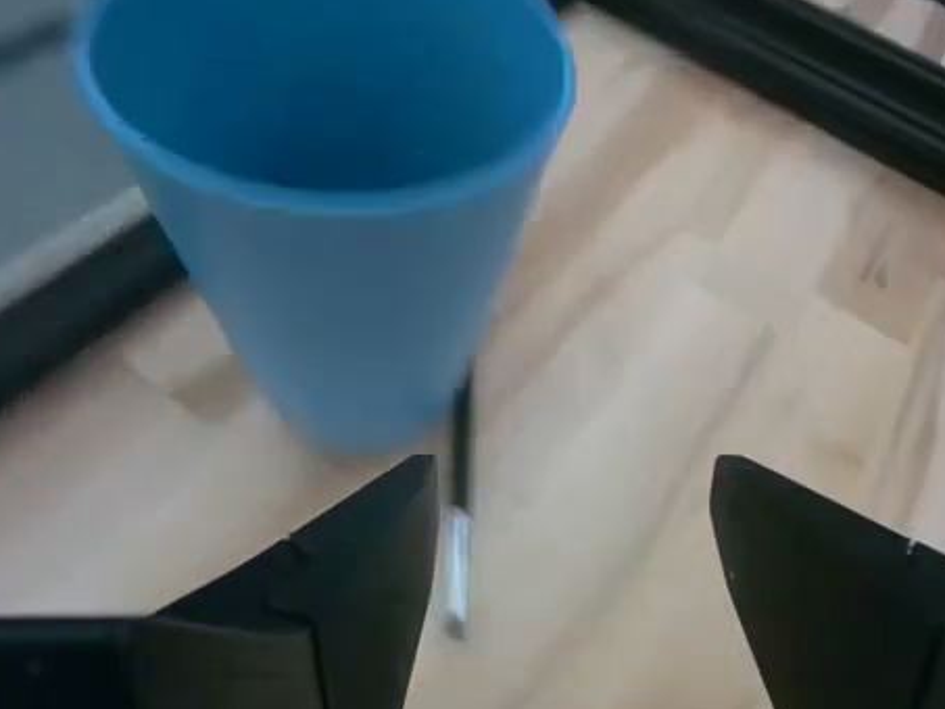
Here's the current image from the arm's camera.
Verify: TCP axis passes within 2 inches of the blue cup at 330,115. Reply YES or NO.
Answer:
NO.
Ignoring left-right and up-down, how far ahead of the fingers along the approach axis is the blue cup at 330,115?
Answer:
About 90 millimetres.
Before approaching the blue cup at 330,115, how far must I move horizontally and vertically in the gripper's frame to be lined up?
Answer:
Left: 62 millimetres; up: 58 millimetres.
